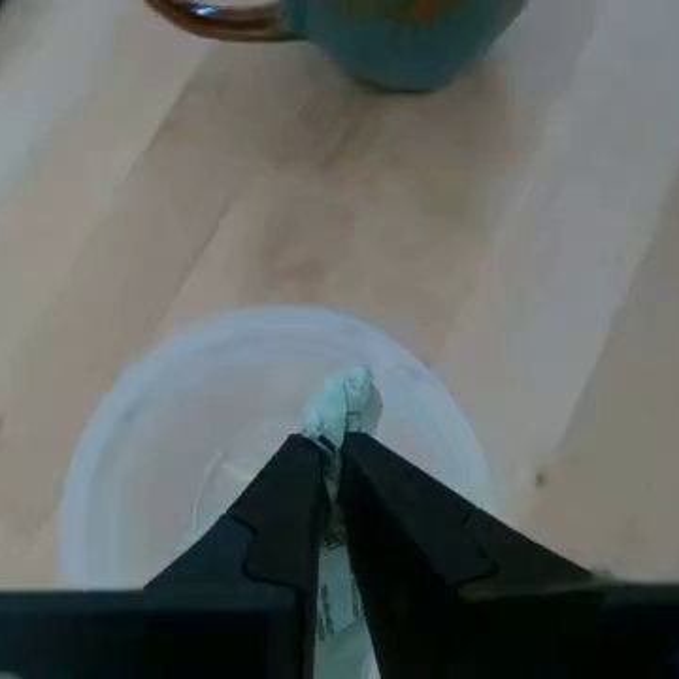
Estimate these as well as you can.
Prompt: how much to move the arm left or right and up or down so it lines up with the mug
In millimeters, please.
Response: Right: 31 millimeters and up: 79 millimeters.

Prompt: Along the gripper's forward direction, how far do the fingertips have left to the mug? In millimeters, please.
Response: 116 millimeters.

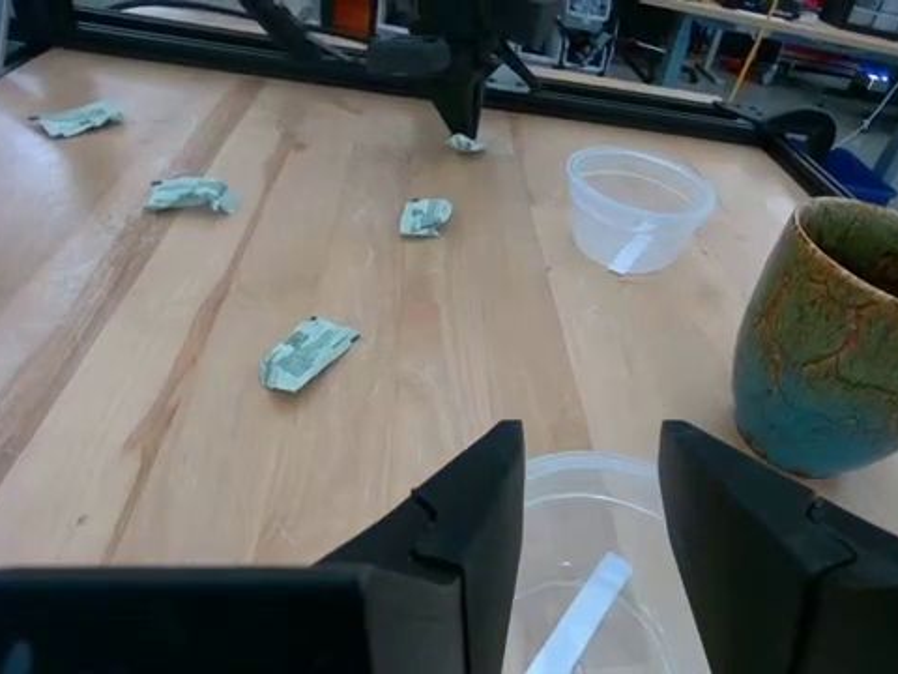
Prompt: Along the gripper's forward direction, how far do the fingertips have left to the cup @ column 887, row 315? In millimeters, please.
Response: 117 millimeters.

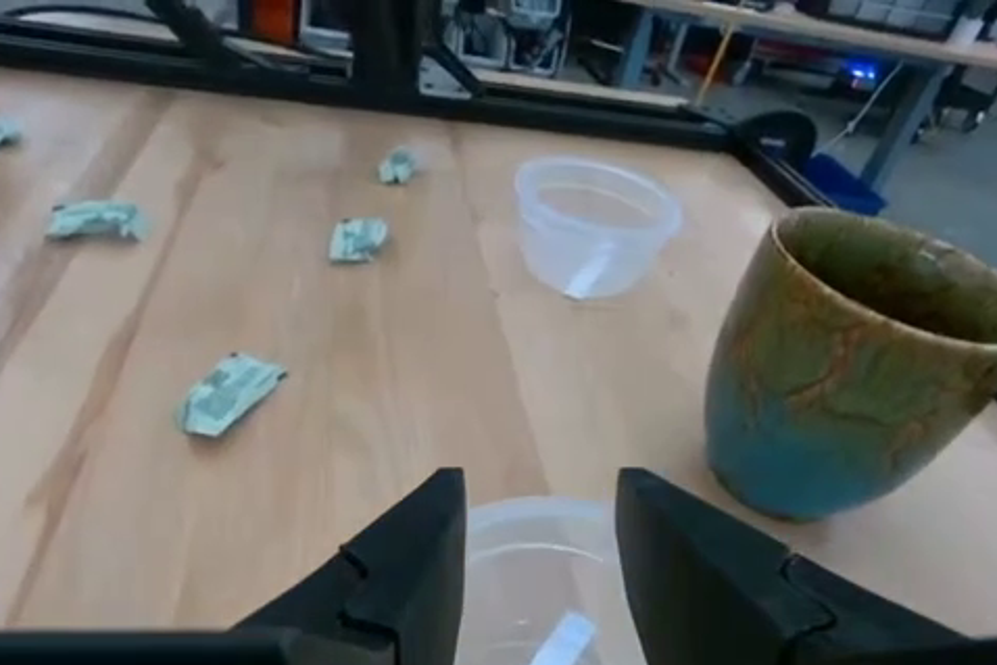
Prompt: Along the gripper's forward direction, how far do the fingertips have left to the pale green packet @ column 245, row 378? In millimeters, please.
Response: 190 millimeters.

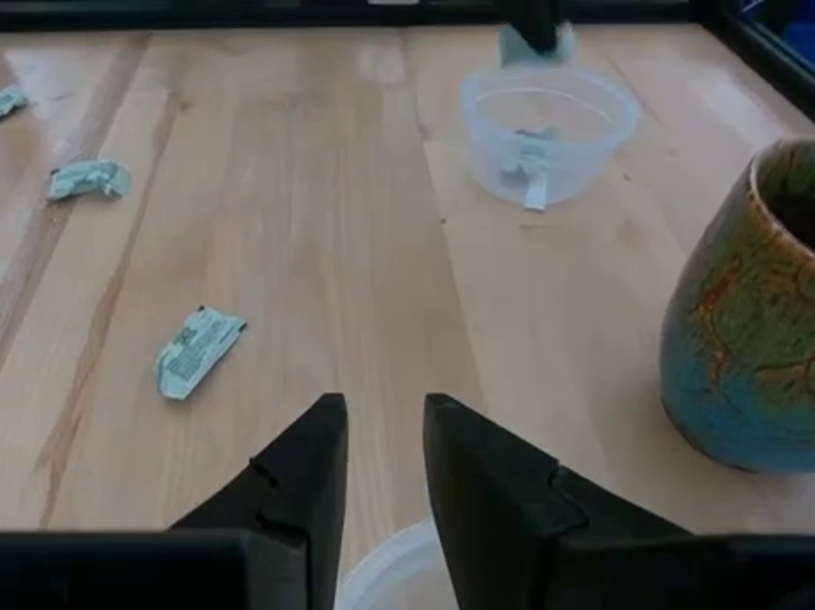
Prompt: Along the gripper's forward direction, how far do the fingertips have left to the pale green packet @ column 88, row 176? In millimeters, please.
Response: 284 millimeters.

